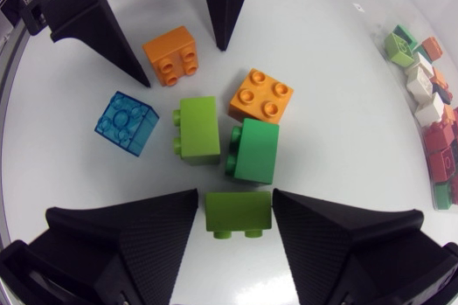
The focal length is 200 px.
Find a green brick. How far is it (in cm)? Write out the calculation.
Location: (239, 212)
Edges: (206, 216), (271, 214)
Size in pixels = √((271 - 206)² + (216 - 214)²) = 65 px
Real size ≈ 3.1 cm
Depth = focal length × real size / size in pixels = 200 × 3.1 / 65 = 9.5 cm
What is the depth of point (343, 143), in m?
0.138
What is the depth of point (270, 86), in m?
0.122
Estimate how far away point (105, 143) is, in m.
0.121
